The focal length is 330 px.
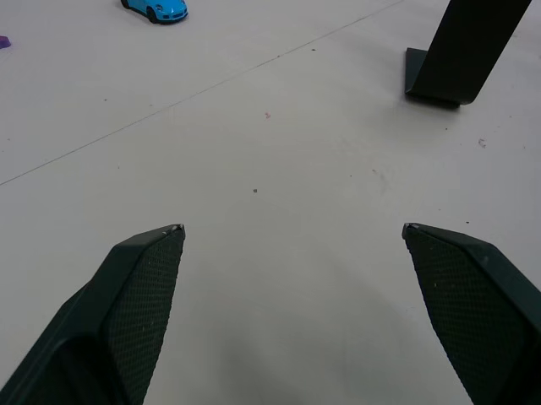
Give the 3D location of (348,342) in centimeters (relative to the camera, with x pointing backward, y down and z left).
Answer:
(-14.3, 6.0, -3.6)

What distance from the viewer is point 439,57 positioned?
0.863 ft

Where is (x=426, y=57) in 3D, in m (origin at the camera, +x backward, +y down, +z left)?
(-0.266, -0.119, -0.130)

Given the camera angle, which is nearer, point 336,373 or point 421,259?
point 421,259

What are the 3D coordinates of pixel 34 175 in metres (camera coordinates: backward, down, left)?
(-0.236, -0.020, 0.166)

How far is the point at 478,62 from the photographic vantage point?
25.7 cm

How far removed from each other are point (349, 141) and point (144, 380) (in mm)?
234

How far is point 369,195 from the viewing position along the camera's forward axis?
0.228 metres

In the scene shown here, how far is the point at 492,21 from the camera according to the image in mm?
237

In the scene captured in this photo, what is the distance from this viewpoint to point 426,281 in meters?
0.091

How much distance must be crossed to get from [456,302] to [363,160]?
0.615 ft

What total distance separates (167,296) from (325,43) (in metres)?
0.360

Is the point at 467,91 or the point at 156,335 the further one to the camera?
the point at 467,91

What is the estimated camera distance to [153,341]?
3.01 inches

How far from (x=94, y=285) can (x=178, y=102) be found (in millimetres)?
258

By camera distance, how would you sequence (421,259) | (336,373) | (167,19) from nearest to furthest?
1. (421,259)
2. (336,373)
3. (167,19)

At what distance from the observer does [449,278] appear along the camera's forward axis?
7.9 cm

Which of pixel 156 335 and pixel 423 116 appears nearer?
pixel 156 335

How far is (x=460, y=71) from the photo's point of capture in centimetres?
26.5

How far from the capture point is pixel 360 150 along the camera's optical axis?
259 mm

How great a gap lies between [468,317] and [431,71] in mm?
257

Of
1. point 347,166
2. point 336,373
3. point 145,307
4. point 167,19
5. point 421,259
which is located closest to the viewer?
point 145,307
